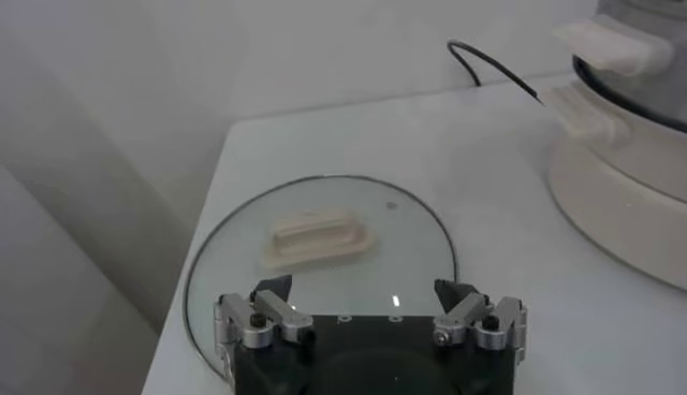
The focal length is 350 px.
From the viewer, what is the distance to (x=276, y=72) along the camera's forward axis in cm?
58.1

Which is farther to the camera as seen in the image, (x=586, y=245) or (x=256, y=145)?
(x=256, y=145)

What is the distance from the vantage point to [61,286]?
56.2 cm

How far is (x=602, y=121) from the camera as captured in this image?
29.6 cm

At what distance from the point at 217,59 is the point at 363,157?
283mm

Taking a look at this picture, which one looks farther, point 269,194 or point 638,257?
point 269,194

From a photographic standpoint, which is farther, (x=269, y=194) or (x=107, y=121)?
(x=107, y=121)

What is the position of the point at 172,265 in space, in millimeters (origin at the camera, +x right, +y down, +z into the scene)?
(-406, 156, 825)

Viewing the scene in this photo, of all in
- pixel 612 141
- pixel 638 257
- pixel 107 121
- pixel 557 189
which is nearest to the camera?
pixel 612 141

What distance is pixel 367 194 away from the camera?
43.7cm

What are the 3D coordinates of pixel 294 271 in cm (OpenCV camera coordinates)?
(-5.2, 7.3, 36.0)

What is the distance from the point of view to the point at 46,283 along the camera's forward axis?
53.4cm

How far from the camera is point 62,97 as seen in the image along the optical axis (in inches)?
22.02

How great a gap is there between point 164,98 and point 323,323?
55.5 cm

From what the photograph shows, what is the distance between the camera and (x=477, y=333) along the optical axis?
0.151m

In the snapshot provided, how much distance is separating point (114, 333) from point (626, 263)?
807mm

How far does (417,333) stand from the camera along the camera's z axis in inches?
6.16

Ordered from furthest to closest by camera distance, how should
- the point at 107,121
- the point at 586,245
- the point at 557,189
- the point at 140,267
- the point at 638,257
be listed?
the point at 140,267
the point at 107,121
the point at 557,189
the point at 586,245
the point at 638,257

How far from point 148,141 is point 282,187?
12.82 inches

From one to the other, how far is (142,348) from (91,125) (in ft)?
1.519

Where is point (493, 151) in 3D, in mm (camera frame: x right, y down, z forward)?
(207, -66, 492)

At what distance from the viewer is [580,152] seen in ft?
1.159

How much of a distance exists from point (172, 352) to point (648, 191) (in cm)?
43.7
